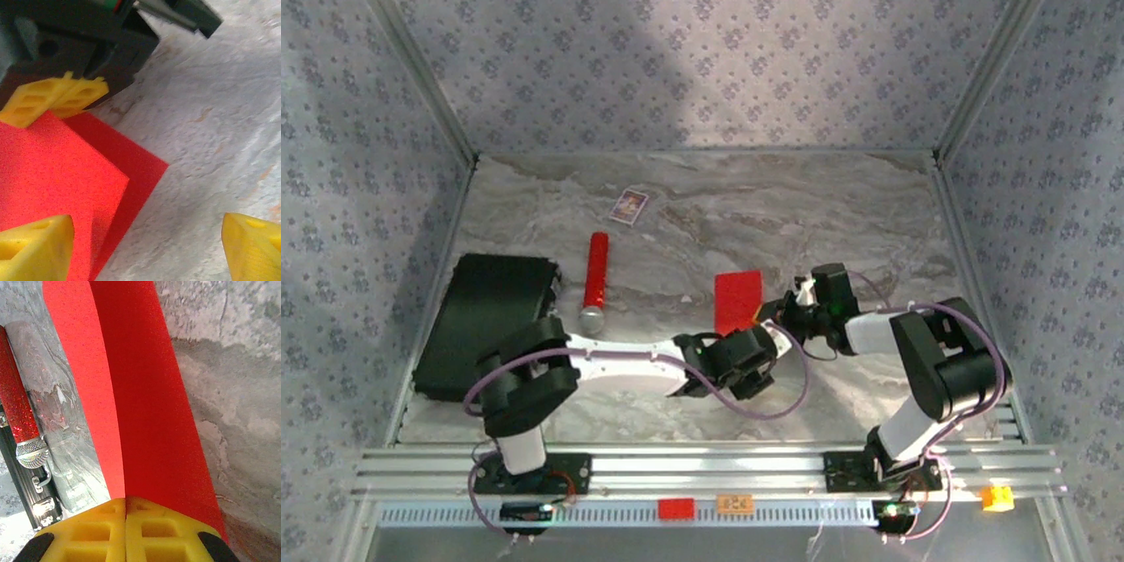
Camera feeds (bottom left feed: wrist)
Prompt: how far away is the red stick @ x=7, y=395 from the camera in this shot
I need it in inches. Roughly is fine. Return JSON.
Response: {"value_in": 13}

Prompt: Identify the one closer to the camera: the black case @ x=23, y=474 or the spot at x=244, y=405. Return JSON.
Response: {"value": "spot at x=244, y=405"}

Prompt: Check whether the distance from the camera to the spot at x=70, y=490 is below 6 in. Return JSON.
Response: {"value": false}

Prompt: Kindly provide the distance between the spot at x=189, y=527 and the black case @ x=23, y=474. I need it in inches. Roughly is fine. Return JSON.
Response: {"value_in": 17}

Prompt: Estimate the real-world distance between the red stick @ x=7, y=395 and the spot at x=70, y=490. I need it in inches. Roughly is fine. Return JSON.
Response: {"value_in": 7}

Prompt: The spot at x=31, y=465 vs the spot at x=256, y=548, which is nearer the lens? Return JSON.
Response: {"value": "spot at x=256, y=548"}

